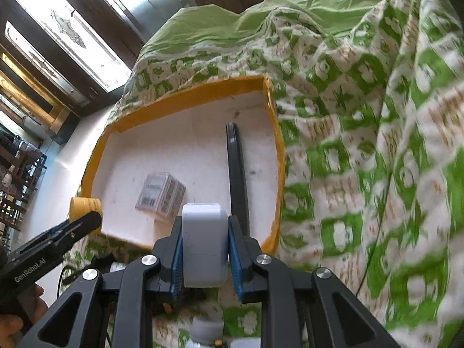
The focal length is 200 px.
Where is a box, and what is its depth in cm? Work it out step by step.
Position in the image: (161, 195)
Edges: (153, 217), (170, 174)
Span in the image = sqrt((170 - 153)^2 + (217 - 174)^2) = 46 px
Real span: about 5.0 cm
Distance from the camera = focal length * real span / span in the image = 200 * 5.0 / 46 = 21.7 cm
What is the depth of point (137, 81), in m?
0.363
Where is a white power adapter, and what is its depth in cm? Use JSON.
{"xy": [203, 239], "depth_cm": 10.1}
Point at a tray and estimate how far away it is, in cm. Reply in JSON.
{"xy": [259, 138], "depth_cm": 21.5}
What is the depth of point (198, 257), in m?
0.098
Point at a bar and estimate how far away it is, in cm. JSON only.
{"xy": [236, 172], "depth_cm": 19.8}
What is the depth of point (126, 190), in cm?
28.6
